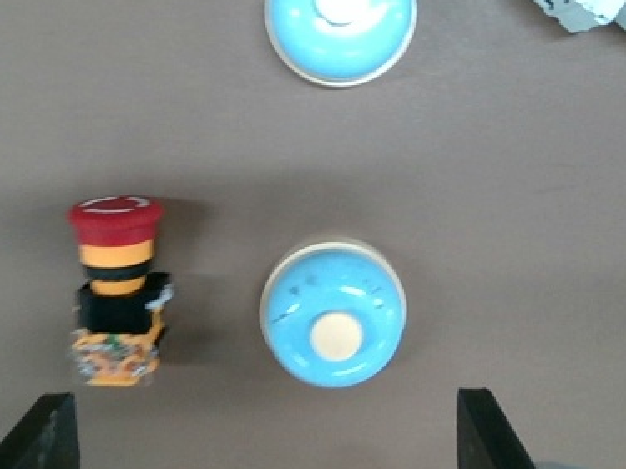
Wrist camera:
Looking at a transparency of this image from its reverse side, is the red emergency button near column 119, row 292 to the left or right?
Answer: right
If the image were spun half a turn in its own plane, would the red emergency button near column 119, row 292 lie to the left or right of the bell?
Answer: right
